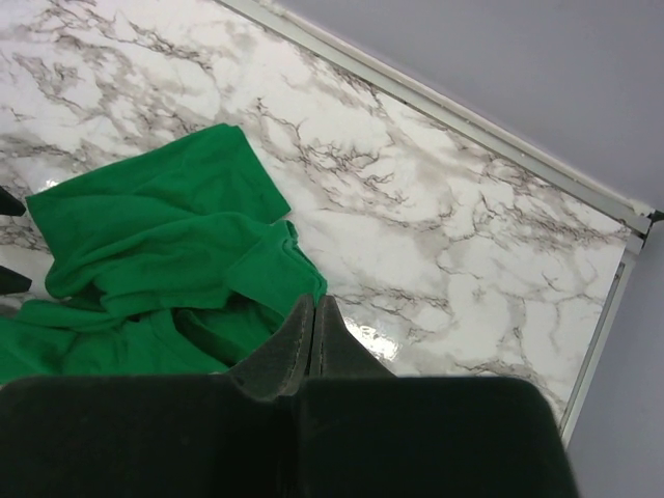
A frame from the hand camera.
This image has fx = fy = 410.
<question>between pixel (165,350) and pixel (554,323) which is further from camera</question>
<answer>pixel (554,323)</answer>
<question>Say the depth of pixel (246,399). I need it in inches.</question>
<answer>1.6</answer>
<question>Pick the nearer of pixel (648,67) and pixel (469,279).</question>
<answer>pixel (648,67)</answer>
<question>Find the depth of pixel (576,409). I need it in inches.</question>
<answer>17.9</answer>
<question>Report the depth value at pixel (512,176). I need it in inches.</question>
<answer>18.8</answer>
